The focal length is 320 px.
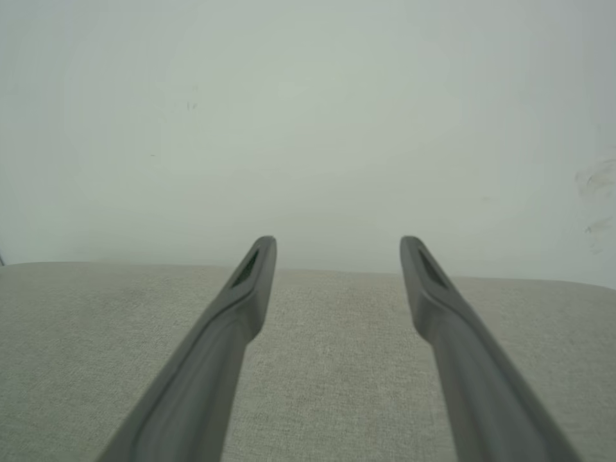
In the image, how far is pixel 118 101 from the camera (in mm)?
619

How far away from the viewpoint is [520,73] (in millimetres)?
463

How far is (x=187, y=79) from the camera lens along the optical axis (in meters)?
0.577

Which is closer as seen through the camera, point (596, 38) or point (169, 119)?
point (596, 38)

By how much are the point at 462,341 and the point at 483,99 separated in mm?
548

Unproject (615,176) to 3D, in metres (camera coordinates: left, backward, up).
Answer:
(-0.533, -0.485, 0.095)

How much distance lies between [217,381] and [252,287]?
2.5 centimetres

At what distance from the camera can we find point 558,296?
378 mm

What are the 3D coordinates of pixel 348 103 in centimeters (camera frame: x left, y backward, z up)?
(-7.1, -53.5, 22.0)

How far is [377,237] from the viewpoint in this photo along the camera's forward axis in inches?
24.25

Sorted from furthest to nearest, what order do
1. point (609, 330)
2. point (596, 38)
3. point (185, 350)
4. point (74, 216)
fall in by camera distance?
point (74, 216) > point (596, 38) > point (609, 330) > point (185, 350)

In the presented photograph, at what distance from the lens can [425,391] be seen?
26.1cm

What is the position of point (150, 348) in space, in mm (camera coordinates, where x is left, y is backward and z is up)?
(164, -339, -123)

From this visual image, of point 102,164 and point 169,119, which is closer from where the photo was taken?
point 169,119

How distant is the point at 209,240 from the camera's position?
2.285 ft

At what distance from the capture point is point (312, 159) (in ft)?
1.917

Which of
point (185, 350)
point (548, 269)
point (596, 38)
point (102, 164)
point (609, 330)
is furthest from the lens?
point (102, 164)

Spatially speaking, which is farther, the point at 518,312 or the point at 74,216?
the point at 74,216

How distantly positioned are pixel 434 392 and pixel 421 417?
28 millimetres

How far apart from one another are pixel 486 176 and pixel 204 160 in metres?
0.530

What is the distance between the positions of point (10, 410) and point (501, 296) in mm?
527

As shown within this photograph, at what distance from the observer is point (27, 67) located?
630mm

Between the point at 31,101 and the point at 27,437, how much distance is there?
68.0 cm
